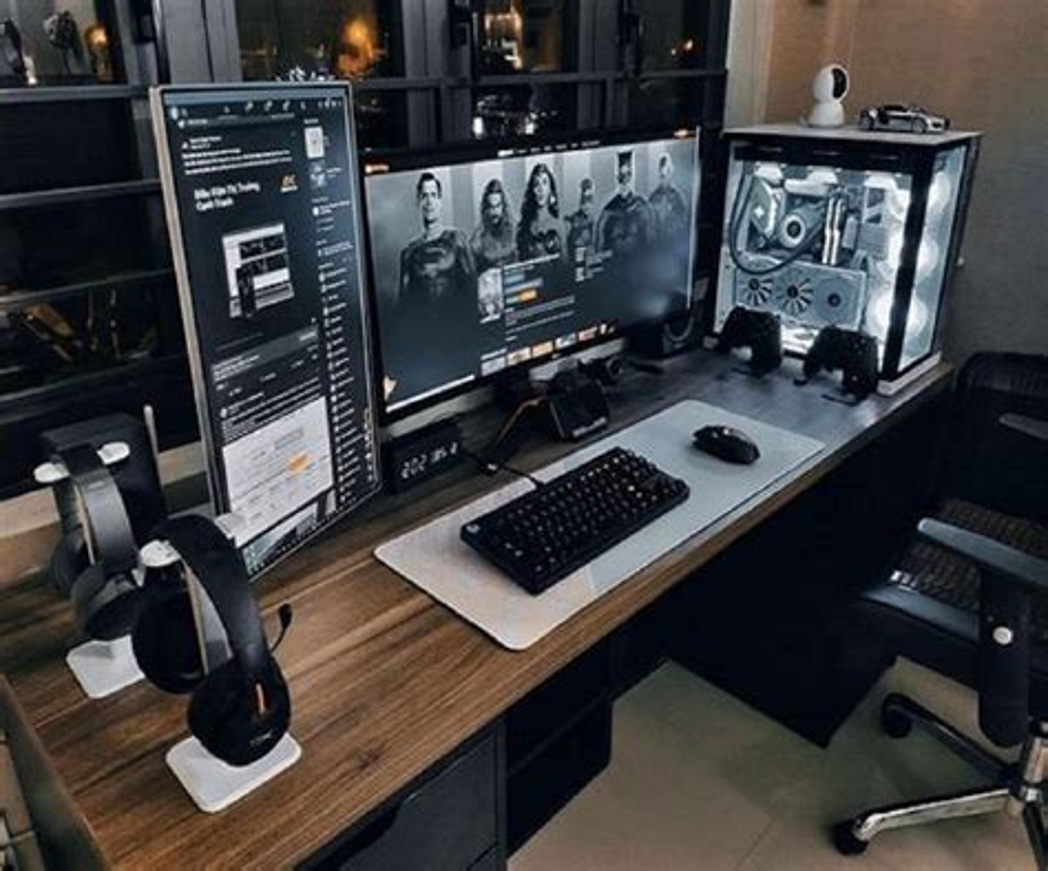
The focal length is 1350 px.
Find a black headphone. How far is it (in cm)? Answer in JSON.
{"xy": [175, 646], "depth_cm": 146.4}
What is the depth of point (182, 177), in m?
1.484
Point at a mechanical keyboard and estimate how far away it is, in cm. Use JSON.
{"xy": [573, 518], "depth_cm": 180.2}
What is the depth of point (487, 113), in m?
2.229
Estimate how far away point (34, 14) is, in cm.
167.6
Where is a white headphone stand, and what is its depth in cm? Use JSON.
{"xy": [191, 752], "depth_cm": 142.9}
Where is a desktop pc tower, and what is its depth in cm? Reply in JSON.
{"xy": [845, 235], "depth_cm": 243.8}
